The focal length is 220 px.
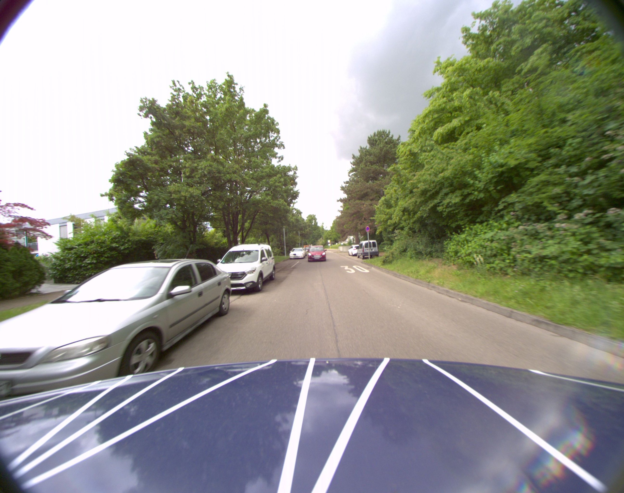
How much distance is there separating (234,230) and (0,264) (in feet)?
38.8

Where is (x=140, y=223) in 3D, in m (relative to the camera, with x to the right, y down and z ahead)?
(-11.17, -1.61, 14.15)

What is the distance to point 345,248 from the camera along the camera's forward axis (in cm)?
4538

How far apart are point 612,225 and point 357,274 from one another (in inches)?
360

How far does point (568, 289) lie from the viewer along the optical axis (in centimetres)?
460

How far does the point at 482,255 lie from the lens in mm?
6601

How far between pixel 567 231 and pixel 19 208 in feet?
56.4

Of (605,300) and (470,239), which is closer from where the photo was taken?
(605,300)

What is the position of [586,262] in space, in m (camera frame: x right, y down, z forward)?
(5.61, 0.29, 4.49)

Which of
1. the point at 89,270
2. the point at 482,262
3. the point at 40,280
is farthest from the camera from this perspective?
the point at 89,270

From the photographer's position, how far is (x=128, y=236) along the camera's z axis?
11.8 metres

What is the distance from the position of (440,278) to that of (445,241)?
137 inches

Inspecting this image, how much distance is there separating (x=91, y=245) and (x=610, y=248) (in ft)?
61.4

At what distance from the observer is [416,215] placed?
11018 millimetres

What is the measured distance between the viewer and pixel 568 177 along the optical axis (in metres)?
5.10

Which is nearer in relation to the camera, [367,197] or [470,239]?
[470,239]

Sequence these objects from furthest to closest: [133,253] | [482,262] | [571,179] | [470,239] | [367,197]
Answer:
[367,197], [133,253], [470,239], [482,262], [571,179]

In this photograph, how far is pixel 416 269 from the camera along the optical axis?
9.60 meters

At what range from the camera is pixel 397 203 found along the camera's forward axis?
50.2 ft

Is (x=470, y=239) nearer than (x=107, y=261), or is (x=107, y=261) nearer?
(x=470, y=239)

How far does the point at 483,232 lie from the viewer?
23.5 ft

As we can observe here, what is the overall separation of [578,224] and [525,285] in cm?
158

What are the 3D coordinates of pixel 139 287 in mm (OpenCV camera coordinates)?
(-3277, 732, 4144)
